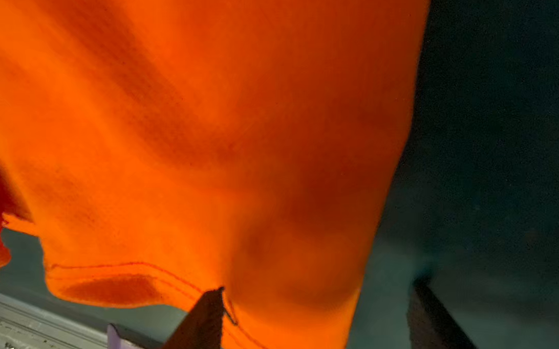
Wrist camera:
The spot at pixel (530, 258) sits 7.7 cm from the camera.
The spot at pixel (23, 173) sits 10.1 cm from the camera.
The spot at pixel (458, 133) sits 6.4 cm from the camera.
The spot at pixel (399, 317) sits 11.0 cm from the camera.
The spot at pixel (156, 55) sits 6.5 cm from the camera.
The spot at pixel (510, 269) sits 8.1 cm from the camera.
